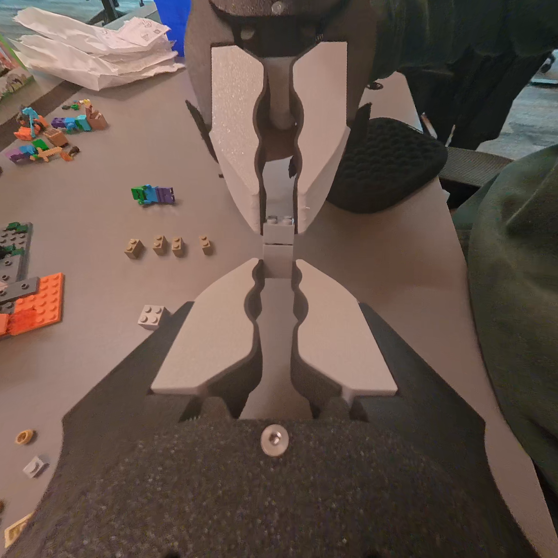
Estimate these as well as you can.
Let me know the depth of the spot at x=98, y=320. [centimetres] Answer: About 19.0 centimetres.
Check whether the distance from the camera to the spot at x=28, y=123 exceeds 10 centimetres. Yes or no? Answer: Yes.
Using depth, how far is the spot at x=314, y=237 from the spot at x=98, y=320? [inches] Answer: About 8.0 inches.
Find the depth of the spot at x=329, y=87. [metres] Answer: About 0.114 metres.
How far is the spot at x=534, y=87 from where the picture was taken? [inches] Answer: About 82.8 inches.
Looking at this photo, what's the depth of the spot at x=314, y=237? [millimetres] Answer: About 239 millimetres.
